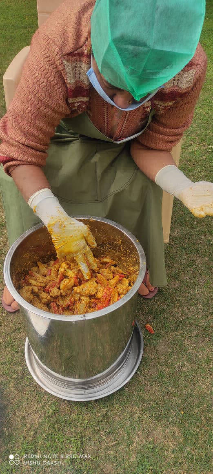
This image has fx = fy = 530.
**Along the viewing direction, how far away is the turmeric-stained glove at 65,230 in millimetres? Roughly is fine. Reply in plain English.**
It's 1139 mm away.

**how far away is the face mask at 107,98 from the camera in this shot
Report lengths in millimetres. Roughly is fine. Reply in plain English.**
1047 mm.

